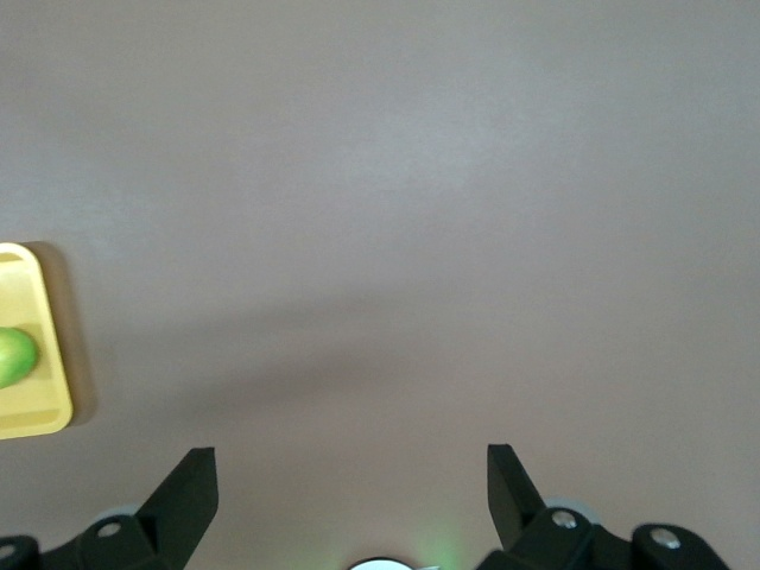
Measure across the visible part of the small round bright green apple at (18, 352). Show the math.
True size ~ 6.6 cm
Endpoints: (18, 380), (19, 330)
Size in pixels = sqrt((19 - 18)**2 + (380 - 330)**2) = 50 px
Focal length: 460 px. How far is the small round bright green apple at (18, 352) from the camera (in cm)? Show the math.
Depth = focal length * true size / size in pixels = 460 * 6.6 / 50 = 60.7 cm
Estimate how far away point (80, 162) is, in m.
0.60
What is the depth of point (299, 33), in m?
0.58
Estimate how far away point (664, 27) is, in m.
0.58
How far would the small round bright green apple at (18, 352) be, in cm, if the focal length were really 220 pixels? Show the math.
Depth = focal length * true size / size in pixels = 220 * 6.6 / 50 = 29.0 cm
